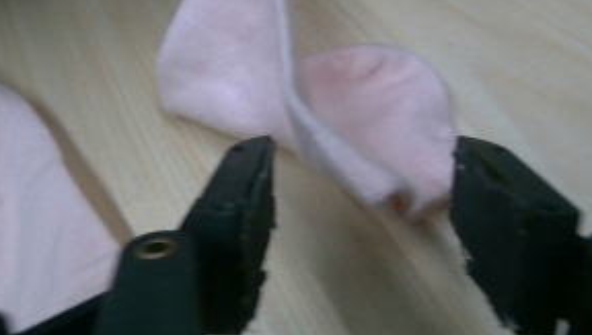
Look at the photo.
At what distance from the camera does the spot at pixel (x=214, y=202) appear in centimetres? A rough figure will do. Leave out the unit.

7

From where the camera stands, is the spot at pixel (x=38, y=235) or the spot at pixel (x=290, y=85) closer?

spot at pixel (x=290, y=85)

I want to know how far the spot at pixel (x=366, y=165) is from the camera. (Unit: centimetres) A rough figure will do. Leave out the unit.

10

